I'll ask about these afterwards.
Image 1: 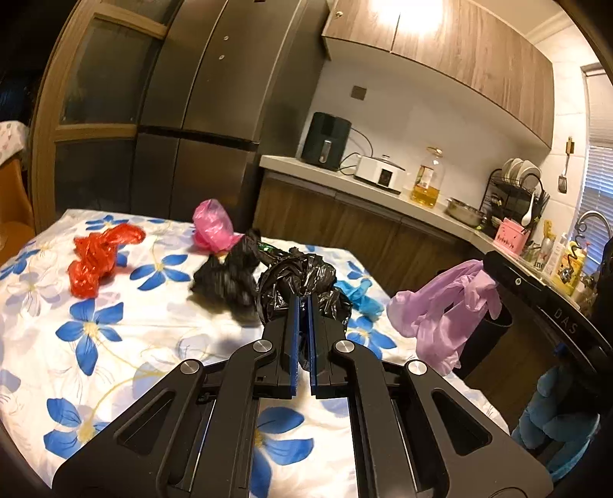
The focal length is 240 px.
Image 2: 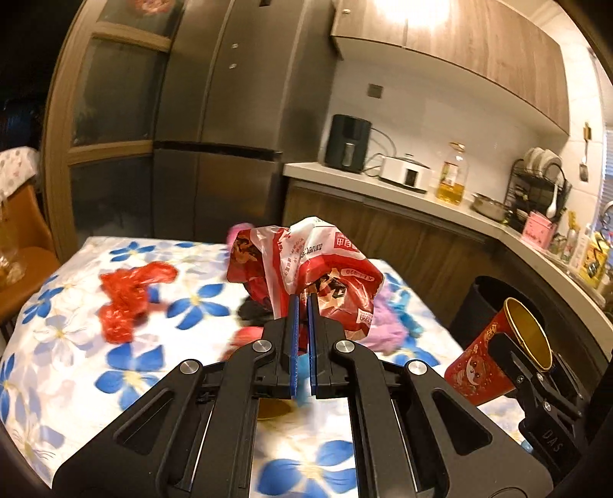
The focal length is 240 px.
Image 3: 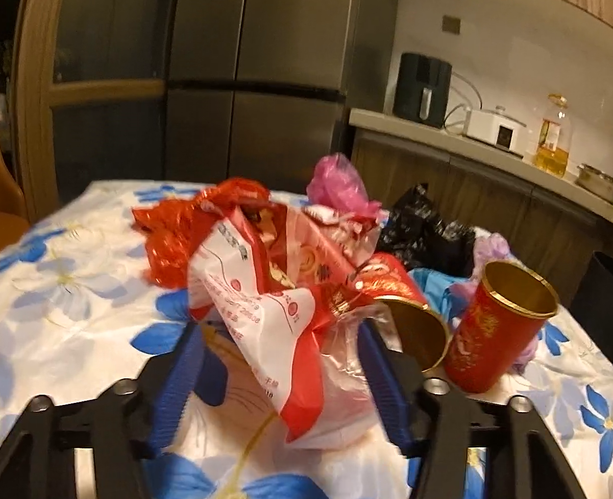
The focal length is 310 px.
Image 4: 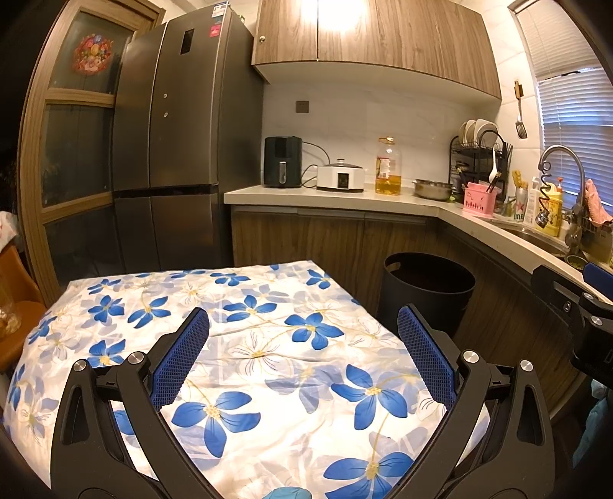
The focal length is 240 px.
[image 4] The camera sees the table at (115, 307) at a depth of 35.7 centimeters.
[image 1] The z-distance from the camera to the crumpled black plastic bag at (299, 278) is 13.6 centimeters.
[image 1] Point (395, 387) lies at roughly 6.4 centimeters from the camera.
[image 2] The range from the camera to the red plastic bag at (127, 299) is 21.3 centimeters.
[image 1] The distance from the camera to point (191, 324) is 23.8 centimeters.
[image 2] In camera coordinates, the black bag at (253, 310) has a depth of 28.2 centimeters.
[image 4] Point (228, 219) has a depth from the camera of 107.4 centimeters.
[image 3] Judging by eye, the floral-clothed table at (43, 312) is 16.5 centimeters from the camera.
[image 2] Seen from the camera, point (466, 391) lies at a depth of 11.8 centimeters.
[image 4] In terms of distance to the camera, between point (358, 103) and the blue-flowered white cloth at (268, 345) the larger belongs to point (358, 103).
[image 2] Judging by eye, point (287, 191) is 96.9 centimeters from the camera.
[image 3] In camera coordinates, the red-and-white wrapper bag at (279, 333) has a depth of 12.5 centimeters.
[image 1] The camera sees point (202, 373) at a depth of 6.4 centimeters.
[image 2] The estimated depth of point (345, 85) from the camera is 120.3 centimeters.
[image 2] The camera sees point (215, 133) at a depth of 82.3 centimeters.
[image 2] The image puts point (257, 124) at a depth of 77.1 centimeters.
